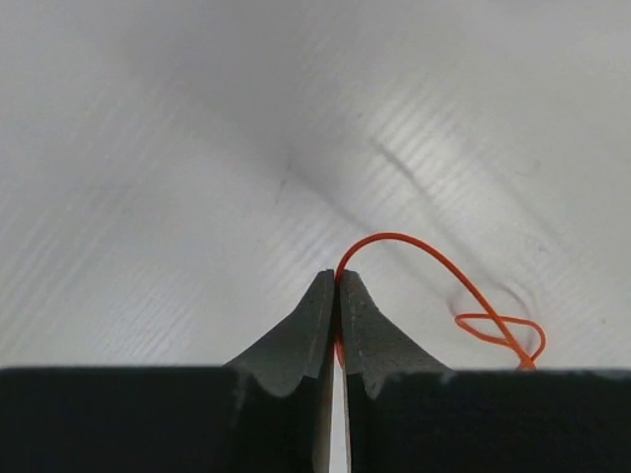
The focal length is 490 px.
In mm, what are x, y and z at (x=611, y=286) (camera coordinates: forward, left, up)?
(200, -126, -21)

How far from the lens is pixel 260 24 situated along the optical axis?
0.153m

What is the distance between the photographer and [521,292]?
20.0 cm

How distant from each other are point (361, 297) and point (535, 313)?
123 millimetres

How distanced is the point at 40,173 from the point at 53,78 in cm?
3.5

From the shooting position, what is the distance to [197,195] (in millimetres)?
180

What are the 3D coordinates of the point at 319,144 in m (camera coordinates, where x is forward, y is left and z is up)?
(0.171, -0.001, 0.033)

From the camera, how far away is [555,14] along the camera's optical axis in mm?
152

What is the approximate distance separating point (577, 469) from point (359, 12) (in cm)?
15.0

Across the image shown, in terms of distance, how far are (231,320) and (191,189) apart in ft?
0.200

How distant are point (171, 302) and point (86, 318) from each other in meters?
0.038

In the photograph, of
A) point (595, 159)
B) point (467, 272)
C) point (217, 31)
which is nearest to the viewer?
point (217, 31)

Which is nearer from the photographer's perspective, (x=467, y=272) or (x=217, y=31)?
(x=217, y=31)

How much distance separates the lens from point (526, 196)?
180 mm

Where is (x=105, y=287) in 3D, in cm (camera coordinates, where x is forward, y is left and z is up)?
(19.9, 8.6, -2.1)

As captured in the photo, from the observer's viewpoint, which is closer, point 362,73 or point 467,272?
point 362,73

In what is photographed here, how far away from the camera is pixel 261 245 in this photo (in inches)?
7.46

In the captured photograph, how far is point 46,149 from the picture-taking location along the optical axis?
17.2 cm

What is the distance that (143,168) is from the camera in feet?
0.573

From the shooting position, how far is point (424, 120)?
0.167 meters

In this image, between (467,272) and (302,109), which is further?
(467,272)

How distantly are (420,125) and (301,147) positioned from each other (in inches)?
1.70

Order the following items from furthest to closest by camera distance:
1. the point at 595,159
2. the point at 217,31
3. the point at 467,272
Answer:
the point at 467,272 → the point at 595,159 → the point at 217,31
